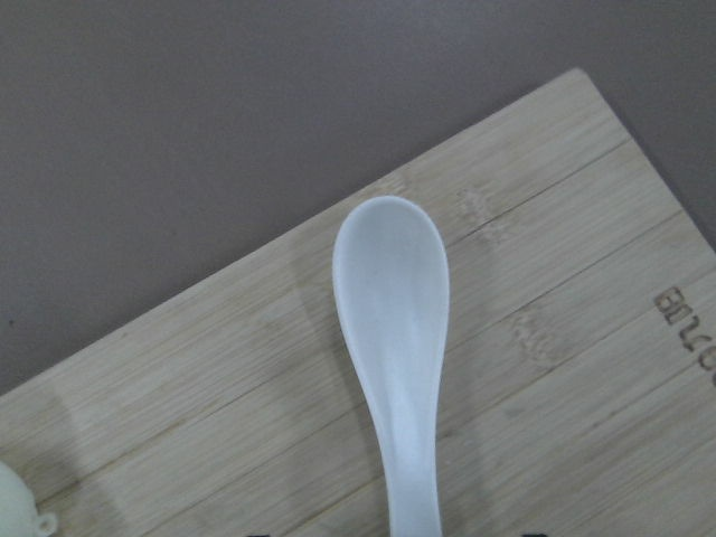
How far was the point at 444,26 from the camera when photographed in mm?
210

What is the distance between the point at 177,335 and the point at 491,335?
4.20 inches

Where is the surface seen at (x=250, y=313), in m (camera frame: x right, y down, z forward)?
(-0.037, 0.014, 0.178)

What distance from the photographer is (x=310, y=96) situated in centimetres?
20.5

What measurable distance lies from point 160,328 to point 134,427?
0.033 metres

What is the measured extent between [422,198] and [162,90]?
112mm

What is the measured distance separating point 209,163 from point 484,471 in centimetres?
14.9

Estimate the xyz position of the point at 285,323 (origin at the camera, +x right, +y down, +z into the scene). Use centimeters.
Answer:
(-2.5, 1.8, 17.7)

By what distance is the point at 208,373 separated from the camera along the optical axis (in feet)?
0.573

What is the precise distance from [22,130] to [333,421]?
165 mm

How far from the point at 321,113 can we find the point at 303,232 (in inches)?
2.09

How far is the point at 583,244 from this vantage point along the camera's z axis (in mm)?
181

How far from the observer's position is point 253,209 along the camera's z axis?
0.649ft

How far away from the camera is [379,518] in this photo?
168 millimetres

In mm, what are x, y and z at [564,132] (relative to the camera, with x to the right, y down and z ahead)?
(74, -50, 188)

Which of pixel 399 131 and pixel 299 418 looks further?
pixel 399 131

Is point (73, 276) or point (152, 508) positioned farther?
point (73, 276)

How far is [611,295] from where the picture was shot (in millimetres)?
179

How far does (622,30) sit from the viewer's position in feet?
0.687

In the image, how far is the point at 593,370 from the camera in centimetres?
17.5
